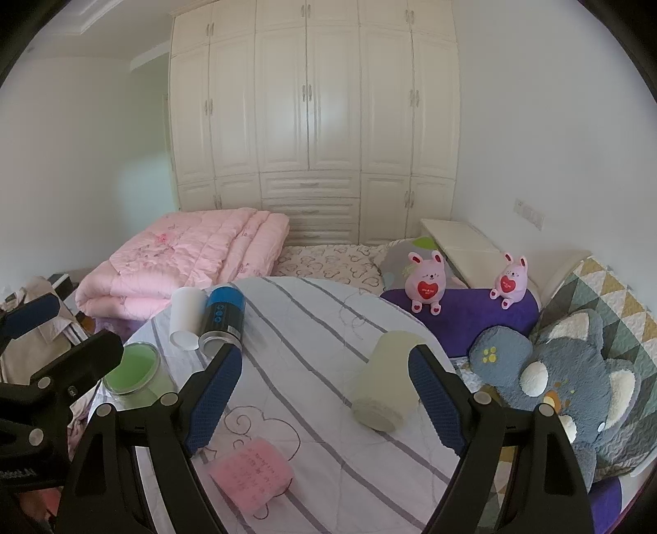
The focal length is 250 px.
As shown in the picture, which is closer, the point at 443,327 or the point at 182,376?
the point at 182,376

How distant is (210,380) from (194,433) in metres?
0.023

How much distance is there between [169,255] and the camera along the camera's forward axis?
986 mm

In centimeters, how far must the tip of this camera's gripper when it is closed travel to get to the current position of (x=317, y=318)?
28.9

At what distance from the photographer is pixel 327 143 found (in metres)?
1.665

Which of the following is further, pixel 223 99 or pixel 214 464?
pixel 223 99

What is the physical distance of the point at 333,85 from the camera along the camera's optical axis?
1.415m

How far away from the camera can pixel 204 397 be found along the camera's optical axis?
2.92 inches

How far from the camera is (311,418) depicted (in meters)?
0.264

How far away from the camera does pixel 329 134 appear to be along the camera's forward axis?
162.4cm

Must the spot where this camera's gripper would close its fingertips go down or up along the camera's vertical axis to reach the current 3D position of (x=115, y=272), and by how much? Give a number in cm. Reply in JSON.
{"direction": "up", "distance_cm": 7.7}

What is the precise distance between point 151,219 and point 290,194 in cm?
193.5

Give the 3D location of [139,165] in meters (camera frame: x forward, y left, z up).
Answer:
(2.110, 2.111, 1.329)

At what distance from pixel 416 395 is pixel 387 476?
0.094 m

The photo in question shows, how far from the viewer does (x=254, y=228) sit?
133.2 centimetres

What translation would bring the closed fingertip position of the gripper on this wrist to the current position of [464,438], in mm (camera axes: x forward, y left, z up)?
(-72, -42, -11)

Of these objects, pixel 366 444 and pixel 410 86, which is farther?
pixel 410 86

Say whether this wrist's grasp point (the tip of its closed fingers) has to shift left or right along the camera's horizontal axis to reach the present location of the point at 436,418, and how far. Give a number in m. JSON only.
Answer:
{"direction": "right", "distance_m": 0.041}

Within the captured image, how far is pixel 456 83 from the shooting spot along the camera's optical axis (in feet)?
4.198

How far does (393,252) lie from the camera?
4.215 feet

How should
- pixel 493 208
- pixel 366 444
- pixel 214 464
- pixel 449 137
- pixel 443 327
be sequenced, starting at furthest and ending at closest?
pixel 449 137, pixel 493 208, pixel 443 327, pixel 366 444, pixel 214 464

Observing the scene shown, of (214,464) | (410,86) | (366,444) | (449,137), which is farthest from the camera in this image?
(449,137)

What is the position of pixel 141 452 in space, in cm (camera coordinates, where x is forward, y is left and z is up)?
(19.2, 22.0, -20.7)

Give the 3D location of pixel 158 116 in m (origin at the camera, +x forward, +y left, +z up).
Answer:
(2.138, 2.062, 2.062)

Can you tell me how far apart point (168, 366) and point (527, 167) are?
1527 millimetres

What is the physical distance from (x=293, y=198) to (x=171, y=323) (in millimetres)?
1714

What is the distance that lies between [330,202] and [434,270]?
1440mm
